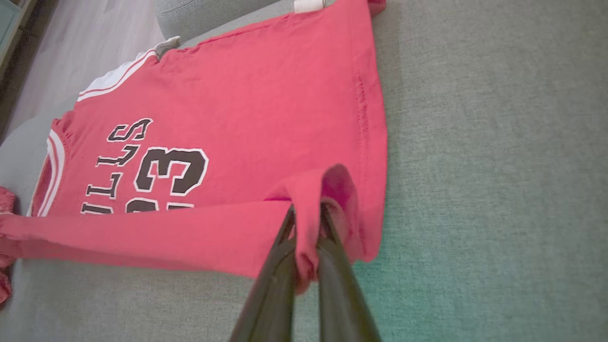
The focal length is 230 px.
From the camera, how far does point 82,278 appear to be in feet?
0.75

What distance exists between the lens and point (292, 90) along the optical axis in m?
0.19

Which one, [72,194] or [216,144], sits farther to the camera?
[72,194]

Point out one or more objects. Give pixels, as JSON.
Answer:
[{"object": "pinched red fabric", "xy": [307, 223]}]

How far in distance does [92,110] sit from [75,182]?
0.10 metres

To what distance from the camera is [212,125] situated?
0.21 m

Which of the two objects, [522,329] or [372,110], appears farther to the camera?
[372,110]

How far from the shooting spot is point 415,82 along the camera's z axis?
16.7 cm

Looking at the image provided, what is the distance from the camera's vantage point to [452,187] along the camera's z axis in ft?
0.46

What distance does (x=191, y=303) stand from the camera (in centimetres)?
17.7

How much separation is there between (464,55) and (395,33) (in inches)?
2.23

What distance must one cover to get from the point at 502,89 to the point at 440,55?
0.161 feet

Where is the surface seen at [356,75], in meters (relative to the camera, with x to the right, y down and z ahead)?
(0.039, -0.085, 0.172)

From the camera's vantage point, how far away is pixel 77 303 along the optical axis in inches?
8.82

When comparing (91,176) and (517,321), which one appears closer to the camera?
(517,321)

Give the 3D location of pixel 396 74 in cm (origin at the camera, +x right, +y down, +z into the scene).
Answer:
(6.9, -8.6, 17.4)

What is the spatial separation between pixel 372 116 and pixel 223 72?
0.505 ft

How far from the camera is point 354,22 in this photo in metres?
0.19
